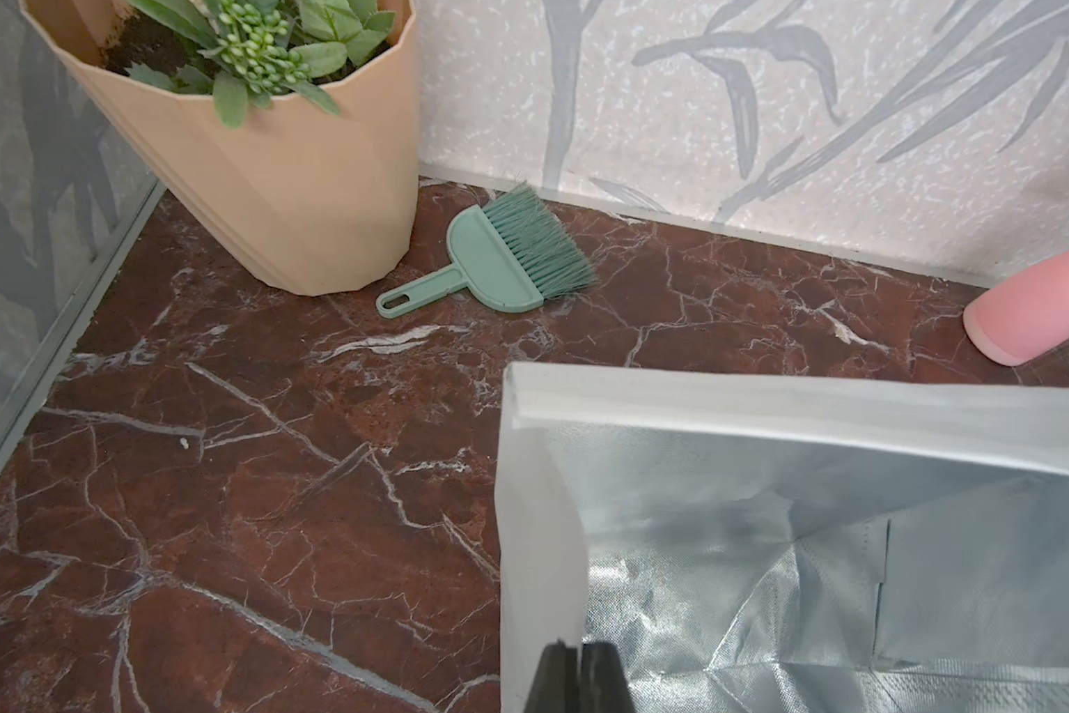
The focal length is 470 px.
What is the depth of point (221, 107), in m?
0.216
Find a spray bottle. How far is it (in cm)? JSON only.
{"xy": [1049, 302], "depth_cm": 47.1}
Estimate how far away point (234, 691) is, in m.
0.286
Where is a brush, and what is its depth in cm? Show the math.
Location: (520, 263)
Edges: (380, 313), (565, 230)
Size in pixels = √((565 - 380)² + (313 - 230)²) = 203 px
Actual size ≈ 19.1 cm
Depth = focal length · actual size / size in pixels = 470 · 19.1 / 203 = 44.2 cm
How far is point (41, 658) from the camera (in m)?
0.276
